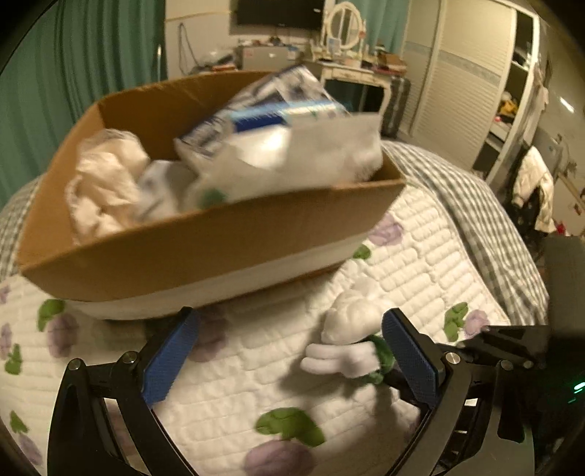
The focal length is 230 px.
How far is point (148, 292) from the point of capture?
3.85 inches

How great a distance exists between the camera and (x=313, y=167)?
0.259ft

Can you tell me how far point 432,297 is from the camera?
18.1 centimetres

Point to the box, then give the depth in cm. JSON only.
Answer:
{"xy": [219, 238], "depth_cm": 8.7}

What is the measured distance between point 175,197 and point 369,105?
7.699 ft

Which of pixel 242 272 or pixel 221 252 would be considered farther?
pixel 242 272

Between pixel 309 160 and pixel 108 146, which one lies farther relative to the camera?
pixel 108 146

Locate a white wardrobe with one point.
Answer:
(468,84)

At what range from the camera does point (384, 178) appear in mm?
122

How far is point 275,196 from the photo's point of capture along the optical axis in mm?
81

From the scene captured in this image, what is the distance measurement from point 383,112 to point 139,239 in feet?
7.48

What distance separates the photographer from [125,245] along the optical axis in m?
0.07

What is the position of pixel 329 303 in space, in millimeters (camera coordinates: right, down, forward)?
(32, 46, 177)

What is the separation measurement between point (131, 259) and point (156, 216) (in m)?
0.07

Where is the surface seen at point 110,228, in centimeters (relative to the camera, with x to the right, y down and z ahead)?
(-11.8, -1.2, 11.4)

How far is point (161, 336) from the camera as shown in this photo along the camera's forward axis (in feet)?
0.26

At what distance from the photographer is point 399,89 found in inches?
60.93

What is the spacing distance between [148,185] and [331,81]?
6.990ft

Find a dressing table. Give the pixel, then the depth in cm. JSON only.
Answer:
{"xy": [358, 70], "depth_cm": 132.9}
